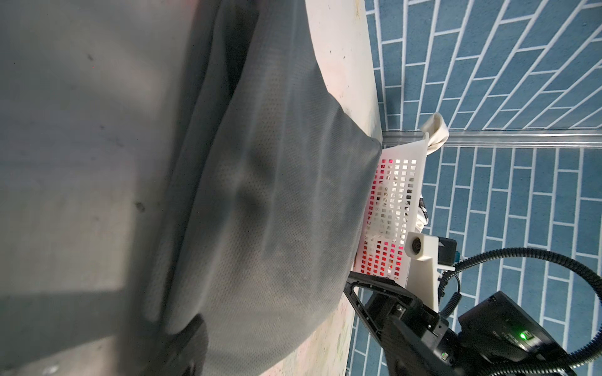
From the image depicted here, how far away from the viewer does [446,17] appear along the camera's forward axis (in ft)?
1.07

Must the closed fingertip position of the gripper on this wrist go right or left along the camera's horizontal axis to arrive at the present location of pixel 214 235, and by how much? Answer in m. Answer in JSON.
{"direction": "left", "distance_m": 0.032}

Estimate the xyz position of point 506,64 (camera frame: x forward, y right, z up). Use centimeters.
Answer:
(38.3, 38.6, 23.9)

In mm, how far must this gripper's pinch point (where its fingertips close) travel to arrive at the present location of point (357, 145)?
184

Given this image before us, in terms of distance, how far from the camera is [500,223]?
0.58 m

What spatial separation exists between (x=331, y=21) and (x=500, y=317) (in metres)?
0.33

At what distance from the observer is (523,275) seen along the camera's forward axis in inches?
21.55

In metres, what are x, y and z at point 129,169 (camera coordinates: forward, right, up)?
(0.071, -0.056, 0.011)

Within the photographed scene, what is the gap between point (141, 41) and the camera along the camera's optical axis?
0.07 m

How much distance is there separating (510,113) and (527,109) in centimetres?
2.8

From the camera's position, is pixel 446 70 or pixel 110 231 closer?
pixel 110 231

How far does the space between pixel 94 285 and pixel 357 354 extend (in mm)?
802

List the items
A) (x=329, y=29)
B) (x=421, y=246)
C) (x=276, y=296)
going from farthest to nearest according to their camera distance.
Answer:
(x=421, y=246), (x=329, y=29), (x=276, y=296)

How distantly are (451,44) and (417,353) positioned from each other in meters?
0.49

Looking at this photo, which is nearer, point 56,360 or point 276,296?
point 56,360

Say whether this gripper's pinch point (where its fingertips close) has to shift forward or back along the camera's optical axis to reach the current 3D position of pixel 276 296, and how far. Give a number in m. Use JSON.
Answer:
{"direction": "forward", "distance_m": 0.039}

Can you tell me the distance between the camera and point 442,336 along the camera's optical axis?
0.744ft

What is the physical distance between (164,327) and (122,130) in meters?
0.07

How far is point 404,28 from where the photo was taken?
1.169 feet

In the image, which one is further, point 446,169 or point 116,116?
point 446,169

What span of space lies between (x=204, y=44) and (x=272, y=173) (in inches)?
2.30

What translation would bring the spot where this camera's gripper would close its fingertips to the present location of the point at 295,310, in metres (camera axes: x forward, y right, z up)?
(0.058, 0.003, -0.020)

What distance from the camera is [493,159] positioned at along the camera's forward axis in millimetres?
605

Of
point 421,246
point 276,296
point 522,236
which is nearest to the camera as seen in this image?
point 276,296

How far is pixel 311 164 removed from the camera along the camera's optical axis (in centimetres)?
14.5

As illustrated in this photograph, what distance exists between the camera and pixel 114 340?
74 mm

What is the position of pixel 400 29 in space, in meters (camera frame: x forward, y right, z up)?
(0.357, 0.183, 0.279)
